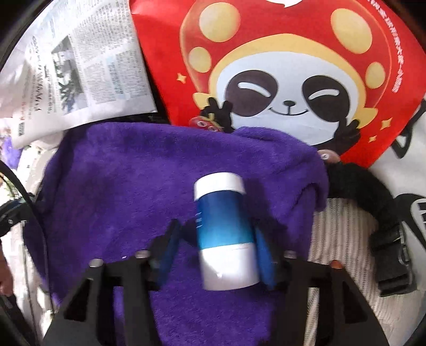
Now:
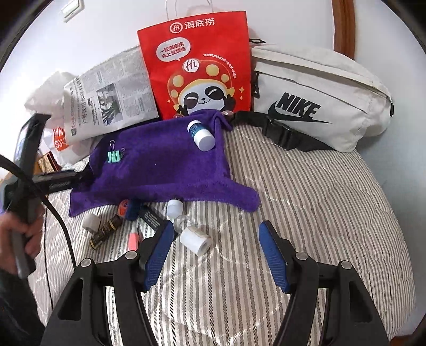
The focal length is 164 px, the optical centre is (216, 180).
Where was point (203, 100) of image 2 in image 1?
[287, 106]
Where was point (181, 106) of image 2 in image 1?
[217, 101]
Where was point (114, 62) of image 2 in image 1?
out of view
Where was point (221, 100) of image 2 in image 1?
[334, 125]
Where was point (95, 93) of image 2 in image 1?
[50, 55]
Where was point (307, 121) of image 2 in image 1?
out of view
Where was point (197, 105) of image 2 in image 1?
[263, 114]
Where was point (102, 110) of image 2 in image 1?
[60, 86]
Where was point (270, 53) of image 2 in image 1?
out of view
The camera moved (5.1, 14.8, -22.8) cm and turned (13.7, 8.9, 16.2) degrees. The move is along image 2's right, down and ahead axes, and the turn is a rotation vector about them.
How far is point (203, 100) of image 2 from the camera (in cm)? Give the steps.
Match in image 1: (287, 106)
Lens distortion: too large to triangulate
Depth by eye ≈ 34.3 cm
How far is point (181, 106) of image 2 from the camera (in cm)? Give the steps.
Match in image 1: (217, 101)
Lens distortion: too large to triangulate
Depth by eye ≈ 35.2 cm
